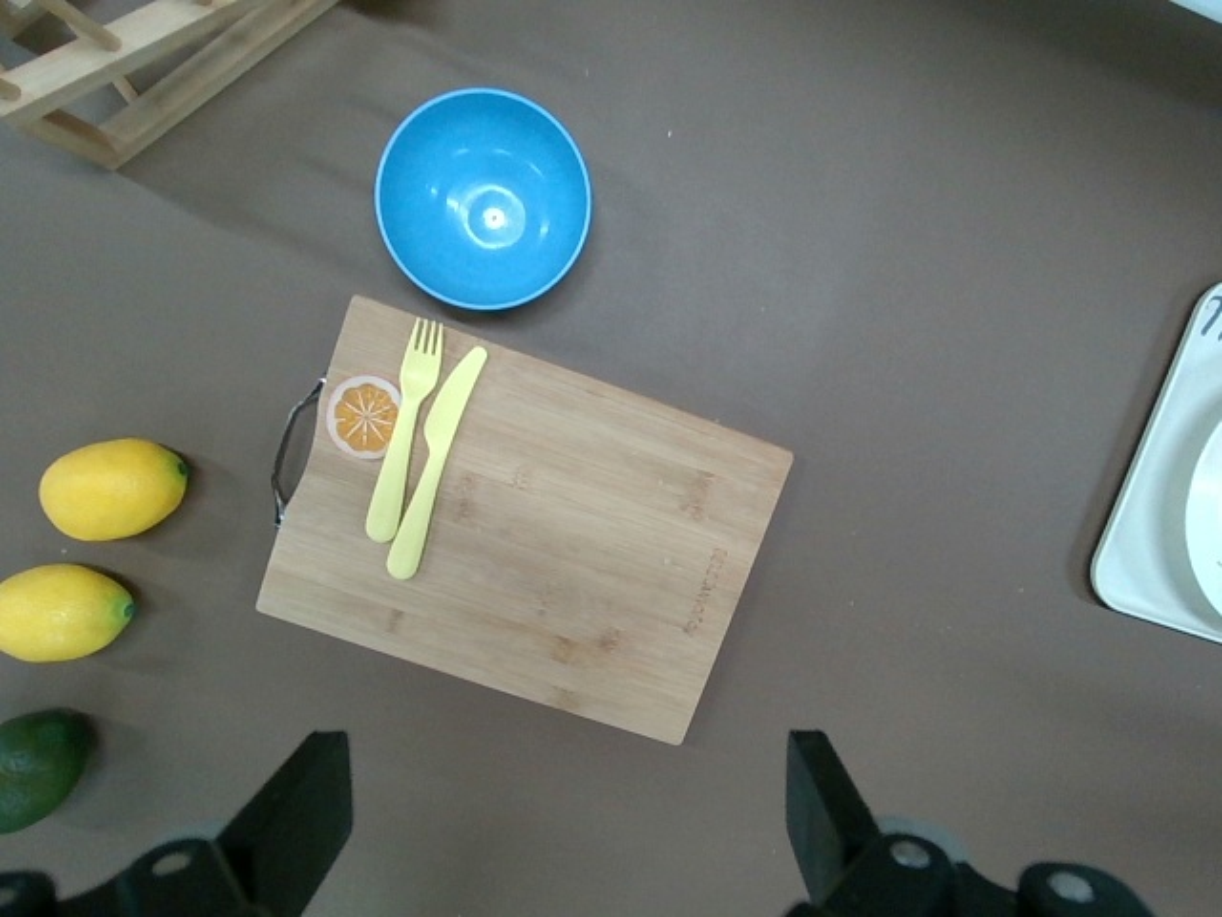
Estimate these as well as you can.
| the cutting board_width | 33 centimeters |
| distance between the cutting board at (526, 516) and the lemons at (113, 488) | 27 centimeters |
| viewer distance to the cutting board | 53 centimeters |
